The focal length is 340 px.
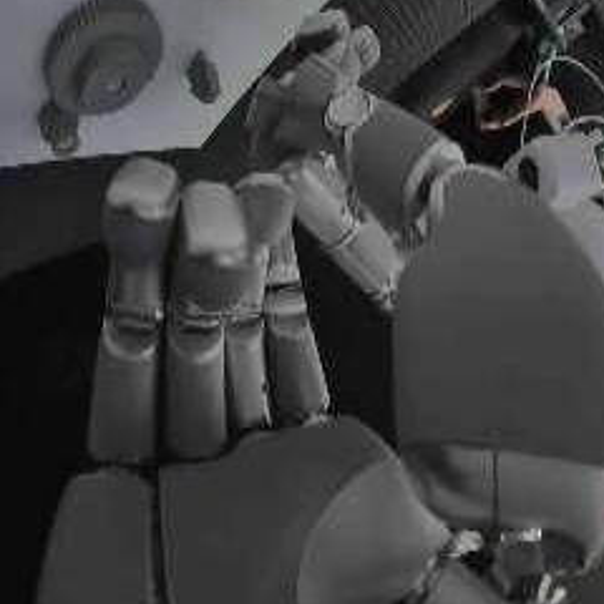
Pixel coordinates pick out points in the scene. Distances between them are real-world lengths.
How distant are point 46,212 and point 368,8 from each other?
1.027 ft

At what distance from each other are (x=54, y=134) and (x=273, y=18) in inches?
5.94

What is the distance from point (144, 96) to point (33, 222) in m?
0.133

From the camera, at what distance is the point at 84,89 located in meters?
0.123

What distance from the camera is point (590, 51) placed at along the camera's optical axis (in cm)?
71.8

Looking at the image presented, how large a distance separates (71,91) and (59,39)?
0.075 ft

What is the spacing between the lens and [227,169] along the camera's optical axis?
1.368ft

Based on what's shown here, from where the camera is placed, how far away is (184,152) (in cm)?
30.1

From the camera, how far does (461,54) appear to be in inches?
39.58

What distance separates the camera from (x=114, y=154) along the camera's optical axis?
0.225 m

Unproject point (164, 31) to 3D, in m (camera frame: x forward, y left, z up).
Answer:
(0.150, 0.077, 0.113)

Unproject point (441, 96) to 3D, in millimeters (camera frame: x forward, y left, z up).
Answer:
(1158, -553, 639)

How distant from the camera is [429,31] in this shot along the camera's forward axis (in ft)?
1.261

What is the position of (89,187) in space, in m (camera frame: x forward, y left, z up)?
(0.240, 0.175, 0.067)

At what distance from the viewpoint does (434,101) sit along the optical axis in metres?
1.178

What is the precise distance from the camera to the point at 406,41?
0.376m
